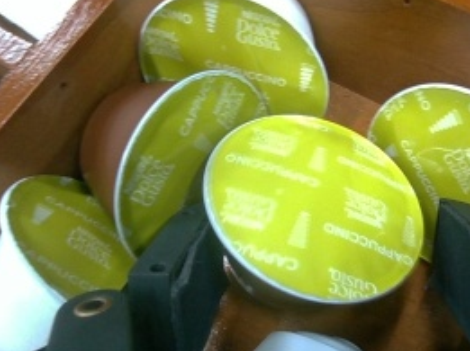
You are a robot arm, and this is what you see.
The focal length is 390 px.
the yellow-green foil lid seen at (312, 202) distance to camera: 0.080 m.
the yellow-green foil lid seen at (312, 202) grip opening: 0.046 m.
